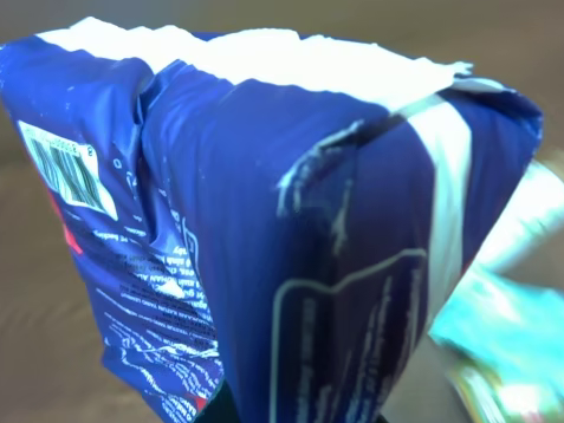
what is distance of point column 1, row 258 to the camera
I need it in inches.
roughly 22.5 in
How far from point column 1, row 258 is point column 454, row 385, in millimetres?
roughly 626 mm
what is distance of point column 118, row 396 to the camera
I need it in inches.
roughly 17.6 in
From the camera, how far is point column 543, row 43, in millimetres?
roughly 475 mm
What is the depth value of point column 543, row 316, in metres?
roughly 0.343 m
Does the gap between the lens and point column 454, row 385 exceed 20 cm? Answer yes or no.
yes
